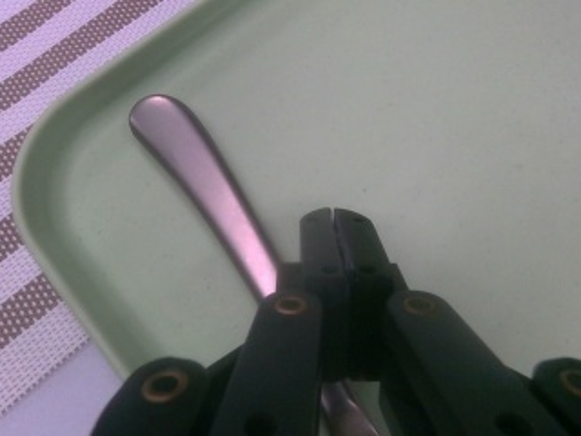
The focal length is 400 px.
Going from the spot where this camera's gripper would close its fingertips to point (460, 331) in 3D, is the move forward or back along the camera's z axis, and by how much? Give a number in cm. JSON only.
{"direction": "back", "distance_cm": 5.0}

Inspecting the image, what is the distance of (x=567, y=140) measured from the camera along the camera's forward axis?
0.403 ft

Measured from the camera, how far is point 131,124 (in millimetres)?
125

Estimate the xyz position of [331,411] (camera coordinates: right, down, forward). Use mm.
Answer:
(9, 42, 85)

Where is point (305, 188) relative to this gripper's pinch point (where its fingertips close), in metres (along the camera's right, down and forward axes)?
(-0.006, -0.017, 0.007)

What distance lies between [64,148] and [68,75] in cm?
3.2

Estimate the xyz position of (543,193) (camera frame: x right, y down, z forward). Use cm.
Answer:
(7.7, -0.7, 11.8)

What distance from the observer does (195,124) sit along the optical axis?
0.406 feet

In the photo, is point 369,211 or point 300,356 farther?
point 369,211

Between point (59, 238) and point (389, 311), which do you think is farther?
point (59, 238)

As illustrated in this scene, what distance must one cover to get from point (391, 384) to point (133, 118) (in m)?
0.106

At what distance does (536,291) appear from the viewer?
0.111 m

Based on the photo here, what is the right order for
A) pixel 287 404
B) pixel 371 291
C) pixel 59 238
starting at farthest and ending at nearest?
1. pixel 59 238
2. pixel 371 291
3. pixel 287 404

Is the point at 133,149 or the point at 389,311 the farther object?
the point at 133,149

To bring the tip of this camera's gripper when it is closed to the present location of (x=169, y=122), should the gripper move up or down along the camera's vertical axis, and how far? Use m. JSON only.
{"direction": "up", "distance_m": 0.037}

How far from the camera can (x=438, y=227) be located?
0.116 m

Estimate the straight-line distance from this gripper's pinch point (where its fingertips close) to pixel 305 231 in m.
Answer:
0.026

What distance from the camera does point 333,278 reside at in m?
0.074

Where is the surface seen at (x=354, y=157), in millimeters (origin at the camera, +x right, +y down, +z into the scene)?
(20, -19, 123)

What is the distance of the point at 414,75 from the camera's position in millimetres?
130

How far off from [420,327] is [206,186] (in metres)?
0.076

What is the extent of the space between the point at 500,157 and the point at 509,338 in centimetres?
5.5

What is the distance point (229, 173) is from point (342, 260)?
0.179 ft

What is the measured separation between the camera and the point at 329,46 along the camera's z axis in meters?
0.134

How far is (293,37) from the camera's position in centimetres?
13.5

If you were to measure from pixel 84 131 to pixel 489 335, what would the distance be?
0.135m

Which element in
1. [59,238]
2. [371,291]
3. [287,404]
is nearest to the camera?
[287,404]
